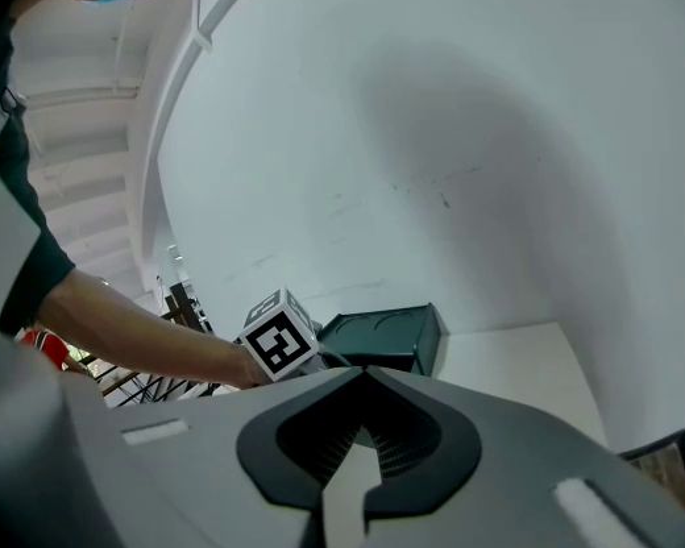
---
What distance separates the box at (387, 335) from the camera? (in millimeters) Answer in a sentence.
Measured from the camera, the box at (387, 335) is 344 millimetres away.
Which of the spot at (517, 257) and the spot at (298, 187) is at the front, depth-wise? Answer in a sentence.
Between the spot at (517, 257) and the spot at (298, 187), the one more in the foreground is the spot at (517, 257).
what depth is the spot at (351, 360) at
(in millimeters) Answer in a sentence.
The camera sees the spot at (351, 360) at a depth of 343 millimetres.
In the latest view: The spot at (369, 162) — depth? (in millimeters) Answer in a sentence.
From where the picture was taken, the spot at (369, 162) is about 346 millimetres away.
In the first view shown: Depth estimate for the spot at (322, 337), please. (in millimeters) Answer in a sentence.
The camera sees the spot at (322, 337) at a depth of 440 millimetres.
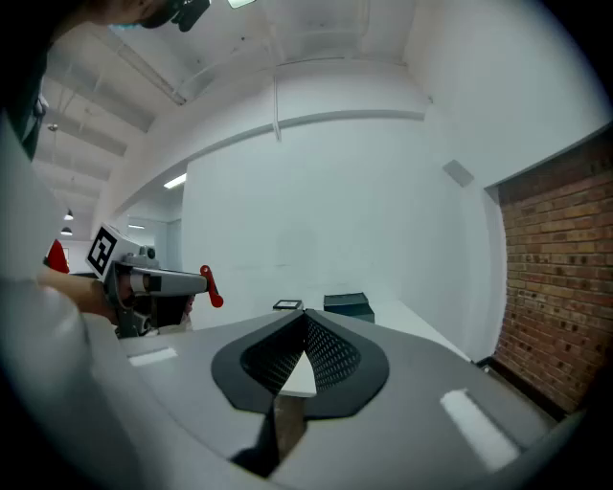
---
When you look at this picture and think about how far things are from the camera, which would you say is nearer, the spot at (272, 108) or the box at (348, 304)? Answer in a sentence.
Between the spot at (272, 108) and the box at (348, 304), the one more in the foreground is the box at (348, 304).
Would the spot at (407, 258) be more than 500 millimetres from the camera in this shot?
yes
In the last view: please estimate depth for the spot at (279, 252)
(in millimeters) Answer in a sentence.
In camera coordinates, the spot at (279, 252) has a depth of 924 millimetres.
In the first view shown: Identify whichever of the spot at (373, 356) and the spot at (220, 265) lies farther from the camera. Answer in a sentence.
Between the spot at (220, 265) and the spot at (373, 356), the one that lies farther from the camera is the spot at (220, 265).
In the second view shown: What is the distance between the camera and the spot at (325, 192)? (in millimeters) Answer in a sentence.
The distance between the camera and the spot at (325, 192) comes out to 898 millimetres.
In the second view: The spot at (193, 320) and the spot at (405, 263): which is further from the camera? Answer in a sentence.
From the camera's viewpoint, the farther of the spot at (193, 320) and the spot at (405, 263) is the spot at (193, 320).
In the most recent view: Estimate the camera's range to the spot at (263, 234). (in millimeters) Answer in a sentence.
In camera coordinates, the spot at (263, 234) has a depth of 948 millimetres.
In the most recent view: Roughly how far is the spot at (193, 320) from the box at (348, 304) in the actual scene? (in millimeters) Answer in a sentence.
Measured in 3D, the distance from the spot at (193, 320) to the box at (348, 304) is 1348 millimetres.
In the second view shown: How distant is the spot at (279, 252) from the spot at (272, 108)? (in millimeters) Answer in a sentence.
The segment joining the spot at (272, 108) and the spot at (279, 252) has a length of 1209 millimetres.
